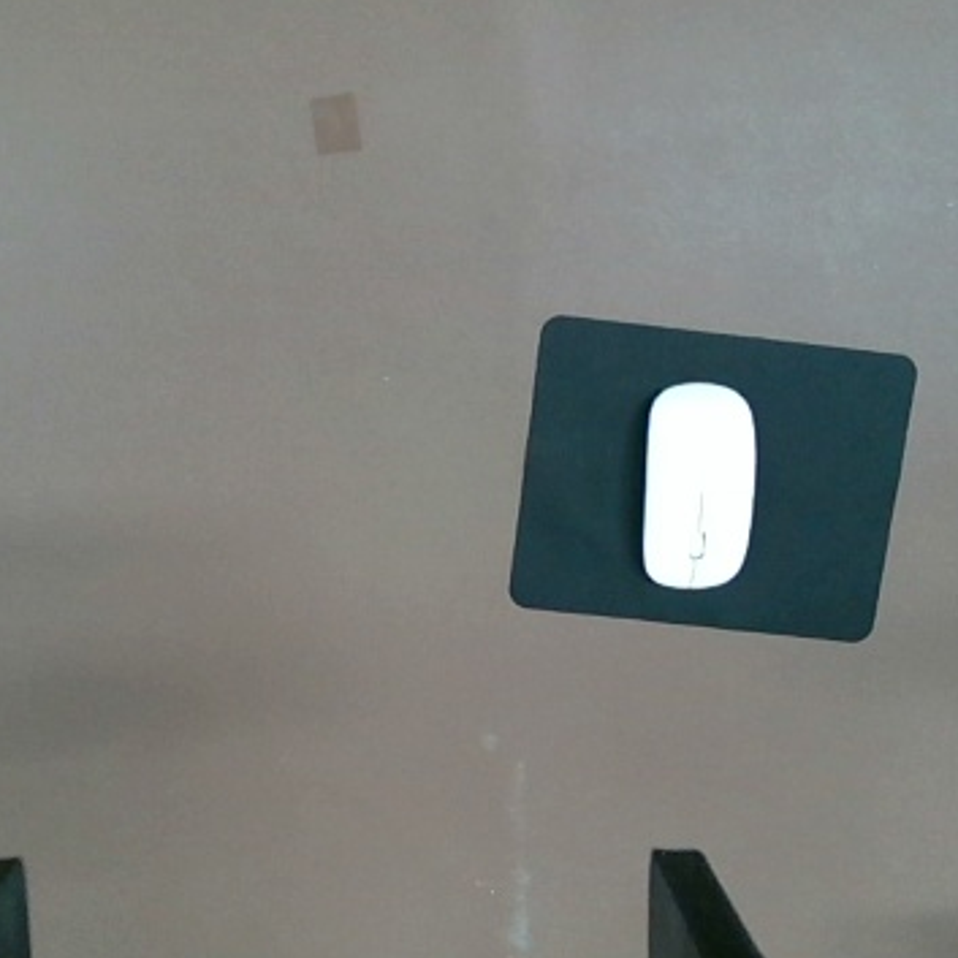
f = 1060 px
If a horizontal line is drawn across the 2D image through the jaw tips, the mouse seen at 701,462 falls above it.
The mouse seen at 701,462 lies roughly 44.2 centimeters from the fingertips.
